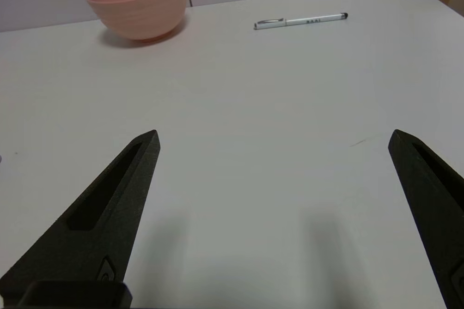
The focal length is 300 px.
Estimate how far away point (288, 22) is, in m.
0.468
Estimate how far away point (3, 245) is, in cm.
22.6
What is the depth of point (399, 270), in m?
0.182
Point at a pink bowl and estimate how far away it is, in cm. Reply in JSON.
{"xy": [139, 10], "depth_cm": 41.7}
